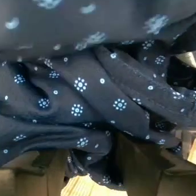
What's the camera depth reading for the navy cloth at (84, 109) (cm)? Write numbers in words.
Seven centimetres.

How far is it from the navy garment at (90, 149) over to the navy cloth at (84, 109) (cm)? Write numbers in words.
Two centimetres.

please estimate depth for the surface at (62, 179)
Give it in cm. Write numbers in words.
Eight centimetres.

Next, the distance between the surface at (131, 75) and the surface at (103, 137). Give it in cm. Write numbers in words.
Three centimetres.

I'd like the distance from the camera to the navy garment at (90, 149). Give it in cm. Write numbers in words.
Eight centimetres.

